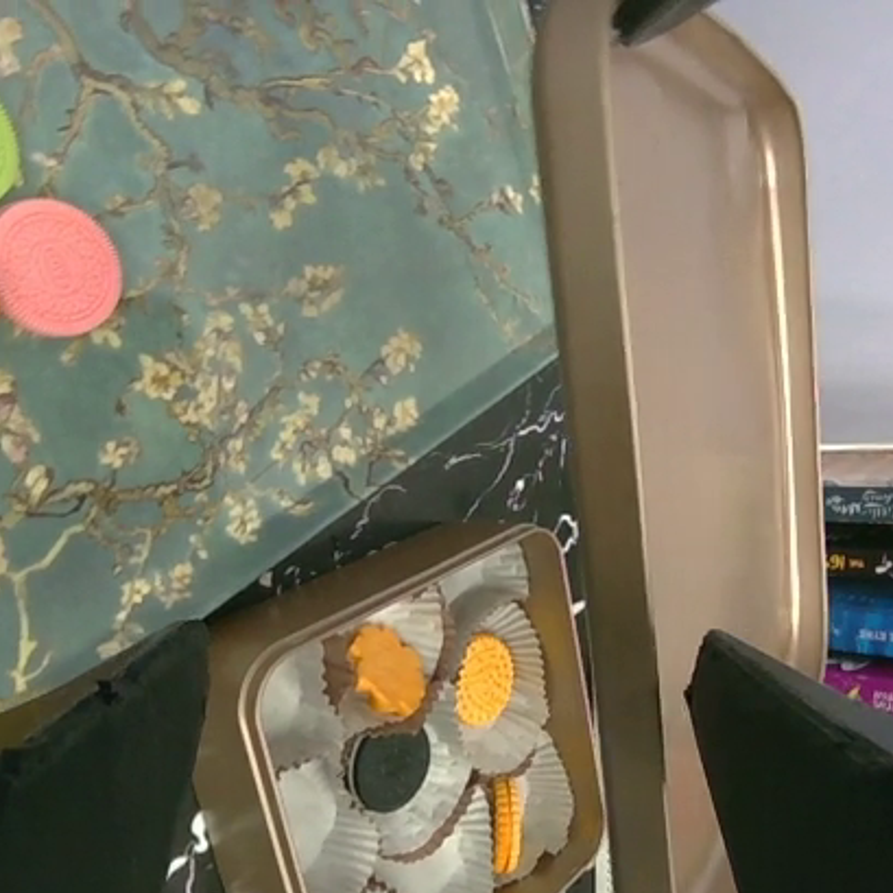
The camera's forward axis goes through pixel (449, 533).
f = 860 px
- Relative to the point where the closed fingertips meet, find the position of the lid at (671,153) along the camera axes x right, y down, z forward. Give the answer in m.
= (0.050, -0.101, 0.034)
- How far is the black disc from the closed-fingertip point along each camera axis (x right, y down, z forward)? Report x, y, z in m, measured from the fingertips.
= (-0.026, 0.088, 0.246)
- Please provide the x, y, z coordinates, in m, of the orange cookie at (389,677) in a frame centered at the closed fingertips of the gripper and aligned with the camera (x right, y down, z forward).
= (-0.025, 0.044, 0.229)
